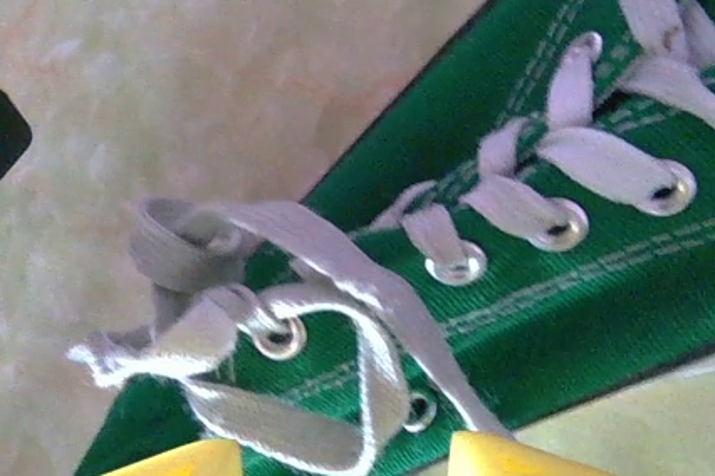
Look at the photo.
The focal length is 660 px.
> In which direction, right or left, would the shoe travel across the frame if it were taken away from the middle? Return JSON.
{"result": "right"}
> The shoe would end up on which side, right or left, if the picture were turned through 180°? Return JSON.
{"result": "left"}
